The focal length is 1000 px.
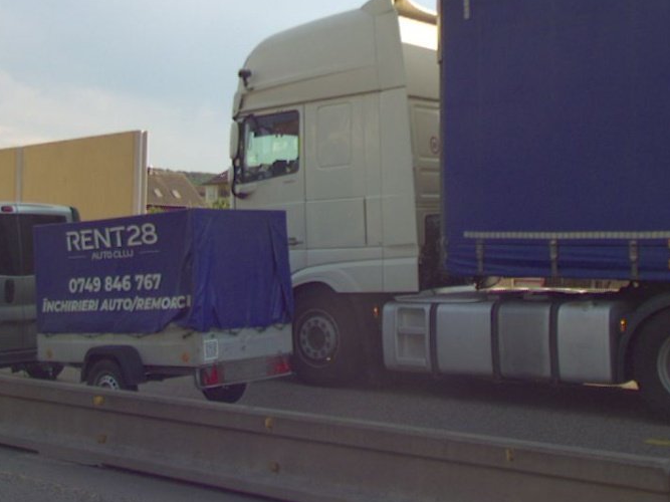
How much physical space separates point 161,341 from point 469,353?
9.78 feet

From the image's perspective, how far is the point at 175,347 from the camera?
7.84 metres

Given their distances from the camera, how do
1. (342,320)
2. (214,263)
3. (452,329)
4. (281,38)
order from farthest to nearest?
(281,38) → (452,329) → (342,320) → (214,263)

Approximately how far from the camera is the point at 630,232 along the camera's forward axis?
333 inches

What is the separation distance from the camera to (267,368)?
7.43 m

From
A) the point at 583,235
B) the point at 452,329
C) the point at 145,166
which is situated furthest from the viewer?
the point at 145,166

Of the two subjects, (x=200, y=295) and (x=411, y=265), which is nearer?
(x=200, y=295)

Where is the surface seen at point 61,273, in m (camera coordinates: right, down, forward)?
(-2.68, 0.22, 9.62)

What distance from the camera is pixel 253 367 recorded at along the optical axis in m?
7.33

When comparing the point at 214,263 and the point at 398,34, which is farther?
the point at 398,34

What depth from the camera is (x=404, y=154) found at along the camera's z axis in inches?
384

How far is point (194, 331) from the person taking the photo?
769 cm

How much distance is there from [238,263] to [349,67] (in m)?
3.35

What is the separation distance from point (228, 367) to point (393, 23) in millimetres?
4062

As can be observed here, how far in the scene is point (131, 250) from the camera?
322 inches

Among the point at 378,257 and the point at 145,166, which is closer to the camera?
the point at 378,257

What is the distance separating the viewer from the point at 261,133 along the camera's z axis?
1056 cm

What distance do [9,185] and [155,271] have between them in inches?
837

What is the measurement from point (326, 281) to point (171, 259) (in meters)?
1.25

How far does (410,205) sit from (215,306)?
2.79 meters

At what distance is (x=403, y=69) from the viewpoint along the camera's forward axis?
9720mm

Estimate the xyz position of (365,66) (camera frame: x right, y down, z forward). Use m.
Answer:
(0.29, -1.78, 9.96)

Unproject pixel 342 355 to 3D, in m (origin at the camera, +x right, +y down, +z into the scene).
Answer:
(0.05, 0.82, 8.15)
